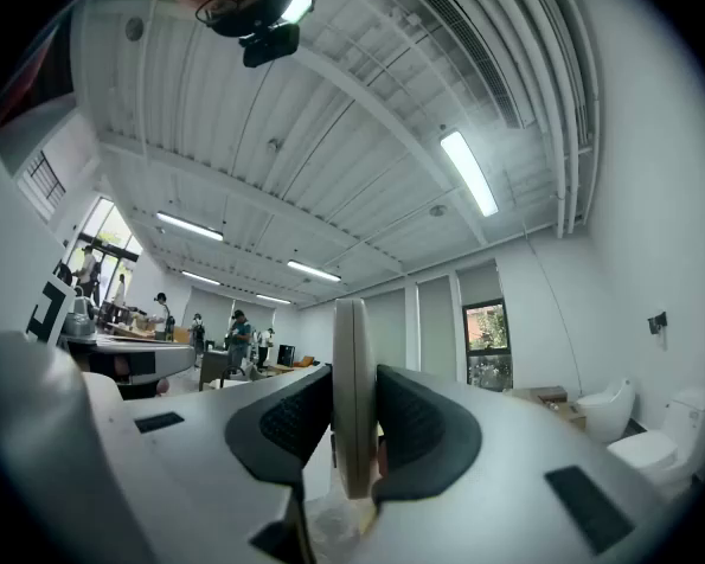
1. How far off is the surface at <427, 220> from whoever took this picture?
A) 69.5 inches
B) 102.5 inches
B)
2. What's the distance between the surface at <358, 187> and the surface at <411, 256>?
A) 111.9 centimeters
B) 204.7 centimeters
B)
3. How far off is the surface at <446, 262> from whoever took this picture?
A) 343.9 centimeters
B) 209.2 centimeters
A)
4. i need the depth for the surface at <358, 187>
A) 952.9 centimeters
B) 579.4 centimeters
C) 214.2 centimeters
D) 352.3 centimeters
C)
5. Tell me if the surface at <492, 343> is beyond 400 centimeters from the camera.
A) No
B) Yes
A)
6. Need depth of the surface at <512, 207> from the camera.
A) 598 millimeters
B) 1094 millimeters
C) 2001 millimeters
C)
